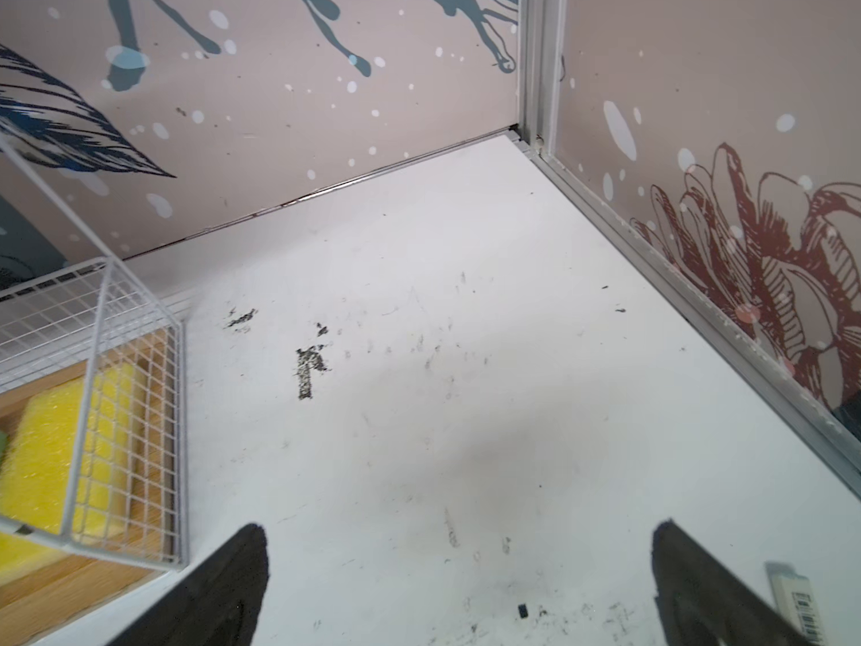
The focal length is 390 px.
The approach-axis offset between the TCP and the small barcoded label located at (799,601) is 49 mm.
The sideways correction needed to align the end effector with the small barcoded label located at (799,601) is 170 mm to the right.
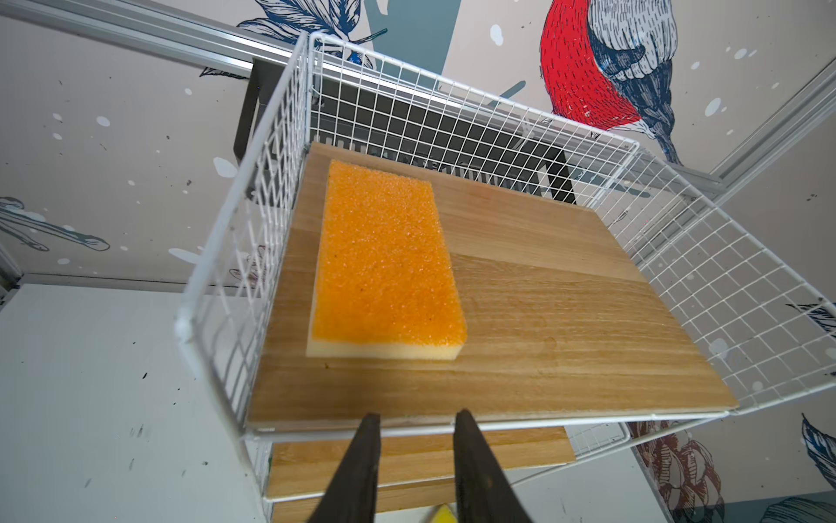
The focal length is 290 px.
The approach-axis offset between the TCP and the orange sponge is 67 mm.
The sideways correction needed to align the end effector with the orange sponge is 13 mm to the left.
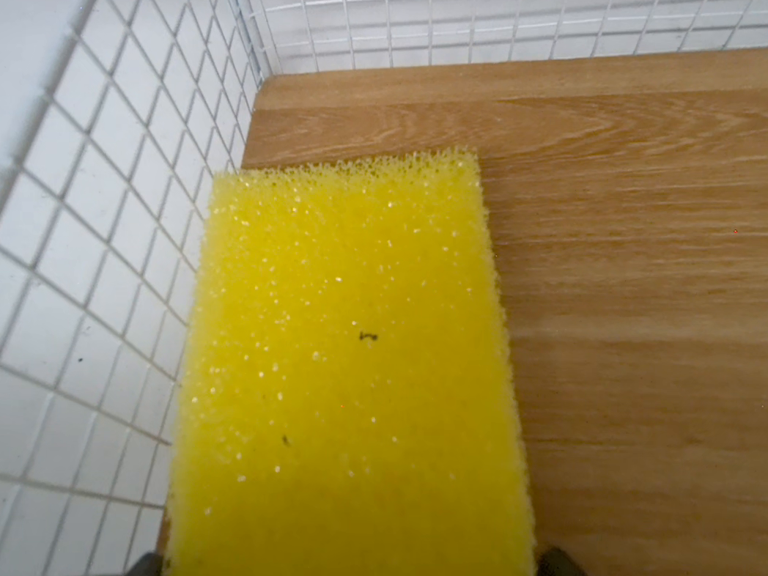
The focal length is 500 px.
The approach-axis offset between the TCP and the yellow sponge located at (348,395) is 14 mm.
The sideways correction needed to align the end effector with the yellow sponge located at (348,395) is 1 mm to the right.
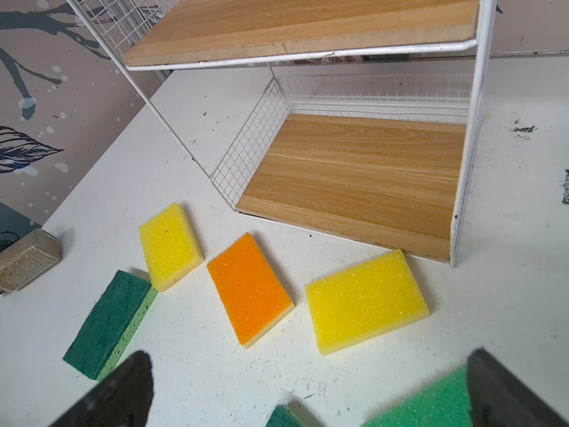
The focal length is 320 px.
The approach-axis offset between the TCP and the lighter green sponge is 86 mm.
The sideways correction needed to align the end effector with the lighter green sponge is 93 mm to the right.
